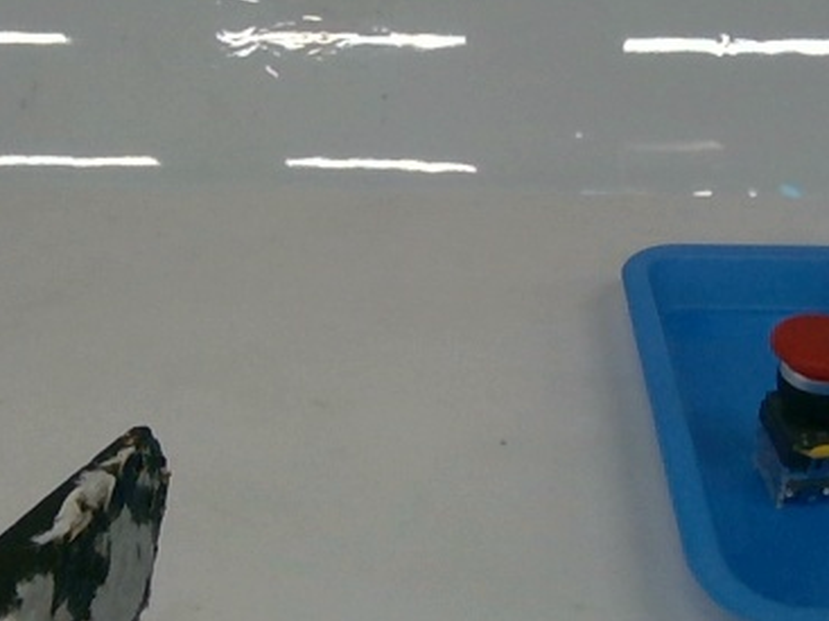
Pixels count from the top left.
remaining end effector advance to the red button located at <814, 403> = 195 mm
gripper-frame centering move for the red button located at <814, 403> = 126 mm right / 157 mm down
